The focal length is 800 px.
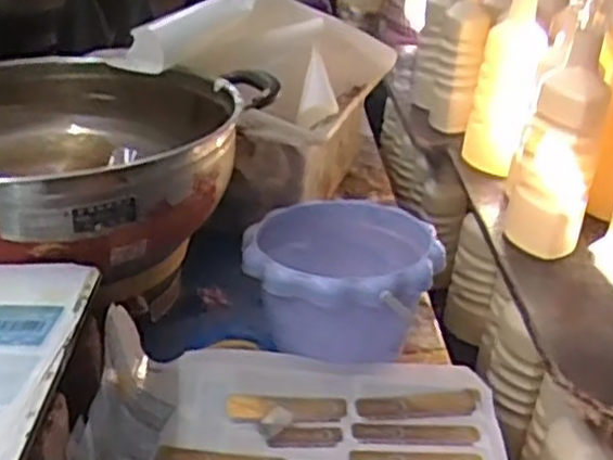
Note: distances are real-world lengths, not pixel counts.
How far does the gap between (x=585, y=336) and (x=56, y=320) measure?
1.451ft

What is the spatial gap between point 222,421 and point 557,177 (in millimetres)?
420

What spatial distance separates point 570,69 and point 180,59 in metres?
0.452

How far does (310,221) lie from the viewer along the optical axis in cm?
68.5

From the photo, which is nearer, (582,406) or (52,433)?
(52,433)

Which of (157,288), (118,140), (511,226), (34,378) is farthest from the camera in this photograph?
(511,226)

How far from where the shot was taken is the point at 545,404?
82.5 cm

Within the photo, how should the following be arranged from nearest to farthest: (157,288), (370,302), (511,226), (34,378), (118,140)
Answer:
(34,378)
(370,302)
(157,288)
(118,140)
(511,226)

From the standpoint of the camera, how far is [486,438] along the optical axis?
595mm

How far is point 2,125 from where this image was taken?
774 mm

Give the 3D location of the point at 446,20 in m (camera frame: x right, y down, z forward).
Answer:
(0.215, -0.323, 1.241)

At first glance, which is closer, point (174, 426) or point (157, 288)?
point (174, 426)

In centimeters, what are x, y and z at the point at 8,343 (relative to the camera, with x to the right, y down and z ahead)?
(-17.3, 6.6, 46.1)

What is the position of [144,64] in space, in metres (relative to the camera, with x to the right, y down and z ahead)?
(-0.155, -0.158, 0.765)

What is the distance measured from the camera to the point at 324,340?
64.2cm

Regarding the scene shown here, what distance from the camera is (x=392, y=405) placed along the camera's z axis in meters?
0.627

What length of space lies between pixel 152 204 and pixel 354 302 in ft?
0.526

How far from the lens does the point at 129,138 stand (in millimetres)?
769

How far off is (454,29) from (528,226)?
50.0 cm

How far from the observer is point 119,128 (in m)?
0.765

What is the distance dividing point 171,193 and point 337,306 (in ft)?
0.477

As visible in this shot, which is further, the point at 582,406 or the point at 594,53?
the point at 594,53

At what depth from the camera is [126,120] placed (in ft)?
2.519
